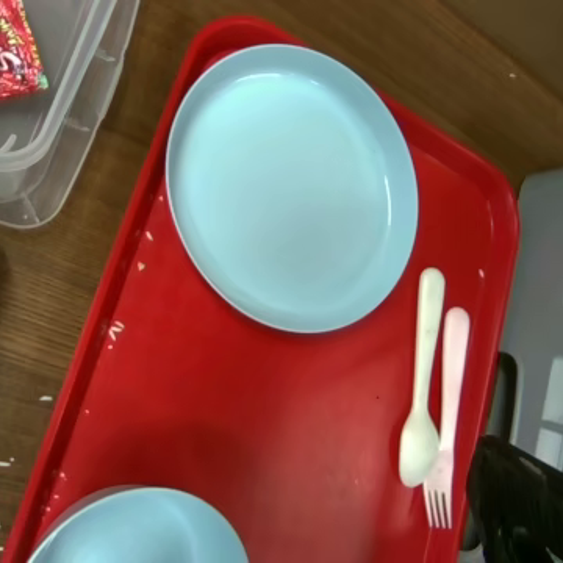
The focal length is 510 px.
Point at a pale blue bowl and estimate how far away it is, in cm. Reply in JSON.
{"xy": [147, 524], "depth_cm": 26.9}
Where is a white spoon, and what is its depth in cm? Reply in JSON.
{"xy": [418, 443], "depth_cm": 35.9}
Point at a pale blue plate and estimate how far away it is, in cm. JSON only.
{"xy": [293, 179], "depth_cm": 34.2}
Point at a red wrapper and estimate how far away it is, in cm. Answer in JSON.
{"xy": [22, 78], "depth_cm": 25.8}
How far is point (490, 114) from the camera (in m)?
0.435
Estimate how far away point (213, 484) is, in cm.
30.4
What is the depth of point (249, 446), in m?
0.316
